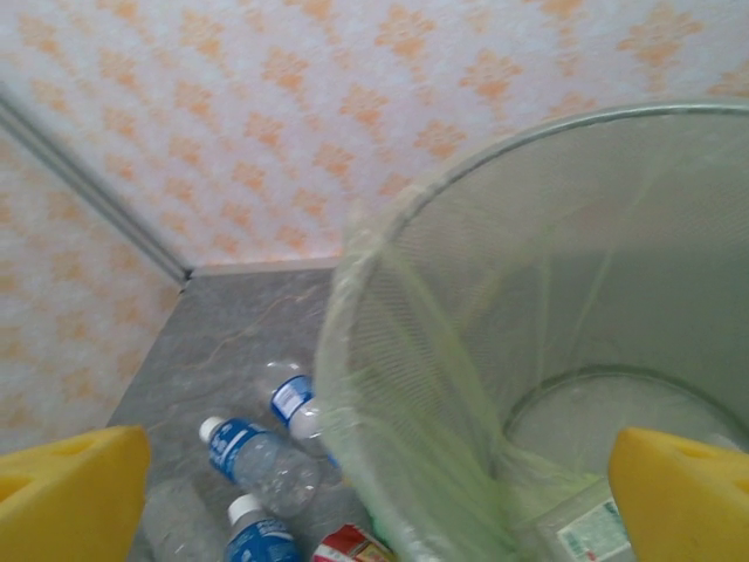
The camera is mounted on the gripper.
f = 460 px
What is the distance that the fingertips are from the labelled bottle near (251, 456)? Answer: Around 43 centimeters
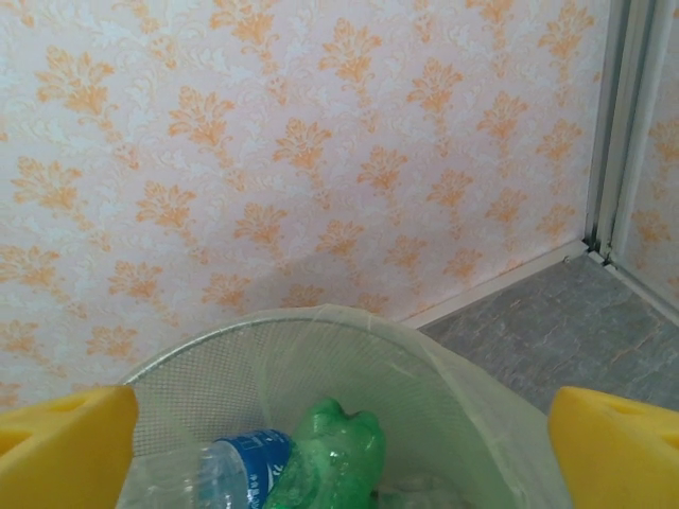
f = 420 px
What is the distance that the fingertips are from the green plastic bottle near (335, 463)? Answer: Around 18 centimeters
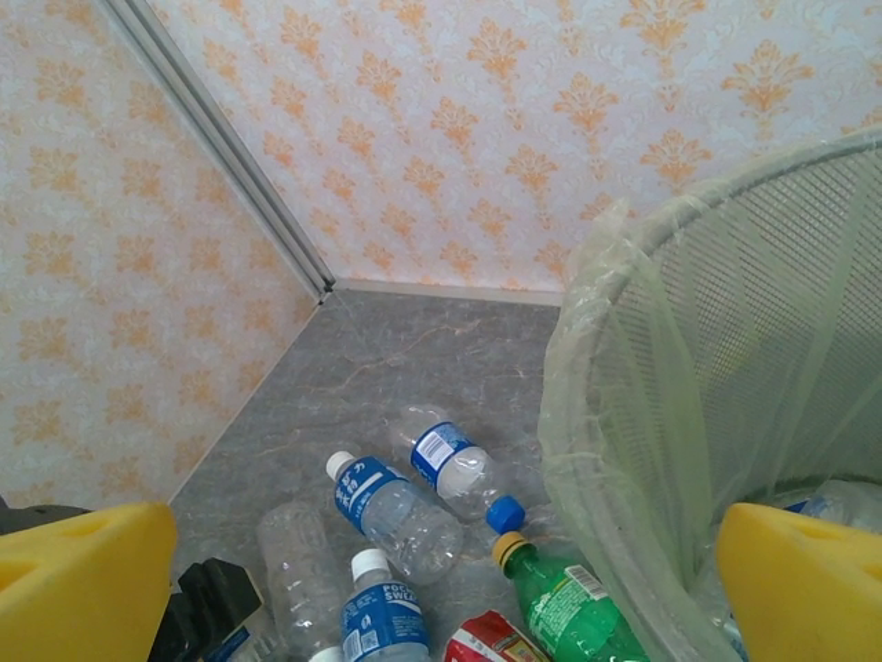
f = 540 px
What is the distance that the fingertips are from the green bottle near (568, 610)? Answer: Around 31 centimeters
